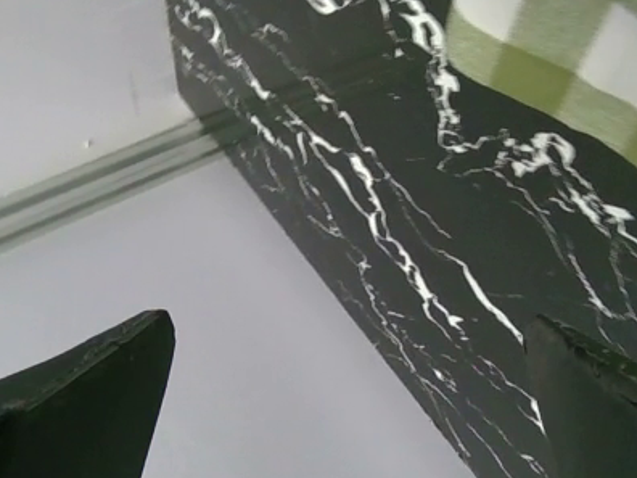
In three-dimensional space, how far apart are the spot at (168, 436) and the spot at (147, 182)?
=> Roughly 9.0 inches
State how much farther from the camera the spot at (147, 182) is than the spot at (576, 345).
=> Roughly 17.9 inches
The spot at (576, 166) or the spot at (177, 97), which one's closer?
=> The spot at (576, 166)
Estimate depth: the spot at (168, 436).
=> Roughly 18.0 inches
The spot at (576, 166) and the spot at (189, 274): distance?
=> Roughly 14.9 inches
